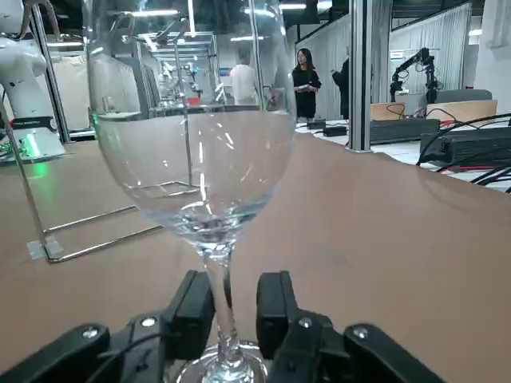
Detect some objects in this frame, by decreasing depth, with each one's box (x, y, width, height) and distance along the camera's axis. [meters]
white curtain: [295, 15, 56, 105]; 4.885 m
white curtain: [389, 2, 83, 92]; 4.099 m
gray office chair: [435, 89, 58, 14]; 1.879 m
clear wine glass: [85, 0, 210, 383]; 0.100 m

